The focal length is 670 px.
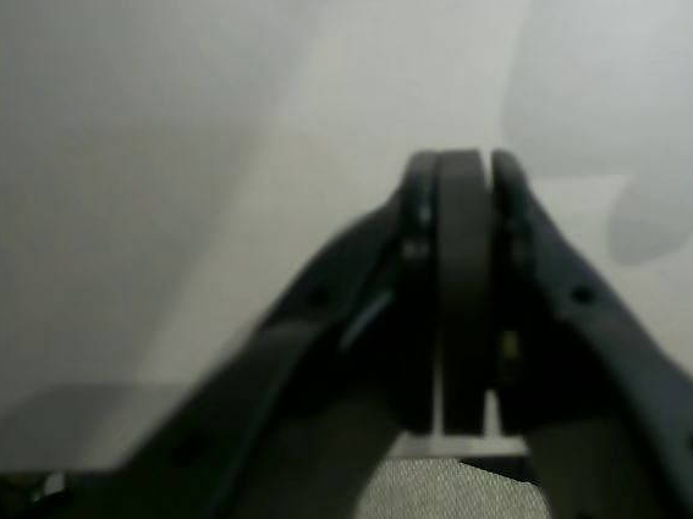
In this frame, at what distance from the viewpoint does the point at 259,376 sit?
0.074 metres

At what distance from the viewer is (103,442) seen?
15.3cm

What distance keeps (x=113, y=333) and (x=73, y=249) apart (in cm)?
1.9

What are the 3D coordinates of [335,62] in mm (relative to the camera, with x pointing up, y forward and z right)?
(40, 137, -2)

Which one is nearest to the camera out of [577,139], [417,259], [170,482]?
[170,482]

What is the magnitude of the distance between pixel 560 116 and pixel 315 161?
0.168 ft

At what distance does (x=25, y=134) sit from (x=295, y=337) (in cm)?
9.8

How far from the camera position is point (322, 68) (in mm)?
137

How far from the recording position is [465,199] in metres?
0.102

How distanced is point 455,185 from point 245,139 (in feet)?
0.177

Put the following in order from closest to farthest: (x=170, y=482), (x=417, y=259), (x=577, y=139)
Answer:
(x=170, y=482) < (x=417, y=259) < (x=577, y=139)

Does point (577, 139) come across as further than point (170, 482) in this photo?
Yes

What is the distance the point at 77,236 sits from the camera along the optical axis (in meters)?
0.149

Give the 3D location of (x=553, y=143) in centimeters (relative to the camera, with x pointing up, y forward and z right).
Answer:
(2.4, 13.1, 4.2)

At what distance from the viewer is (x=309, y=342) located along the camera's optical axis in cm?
7.8

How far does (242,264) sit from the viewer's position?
14.4cm

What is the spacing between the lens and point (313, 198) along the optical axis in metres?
0.140

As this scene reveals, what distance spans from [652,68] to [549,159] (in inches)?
1.09

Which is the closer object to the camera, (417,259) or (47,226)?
(417,259)

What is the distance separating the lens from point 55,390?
154 millimetres

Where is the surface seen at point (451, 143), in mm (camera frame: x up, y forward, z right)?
(24, 134, 22)

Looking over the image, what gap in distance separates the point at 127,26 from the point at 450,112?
0.068m

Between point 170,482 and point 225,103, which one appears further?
point 225,103
